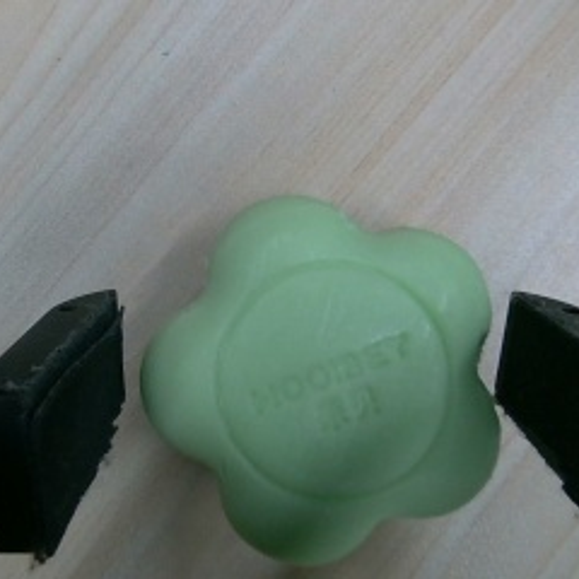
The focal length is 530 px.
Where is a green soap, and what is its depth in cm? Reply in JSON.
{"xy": [312, 392], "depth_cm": 8.6}
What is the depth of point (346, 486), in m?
0.09
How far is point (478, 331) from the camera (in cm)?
9.2
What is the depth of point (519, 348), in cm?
8.9
